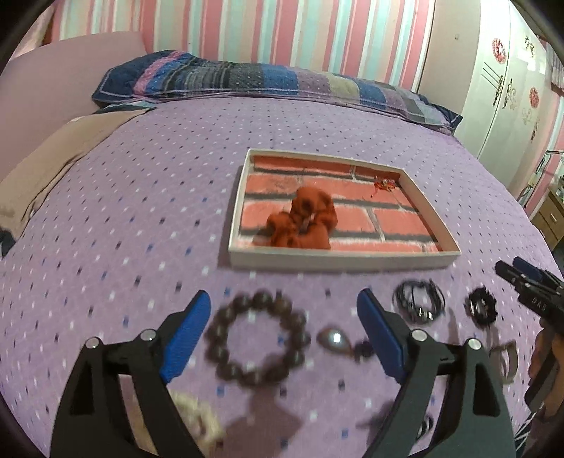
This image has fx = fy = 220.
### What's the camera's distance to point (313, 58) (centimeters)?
122 cm

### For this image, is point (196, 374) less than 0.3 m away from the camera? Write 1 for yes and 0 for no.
1

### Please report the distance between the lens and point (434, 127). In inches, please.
40 in

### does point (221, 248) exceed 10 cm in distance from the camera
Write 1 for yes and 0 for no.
1

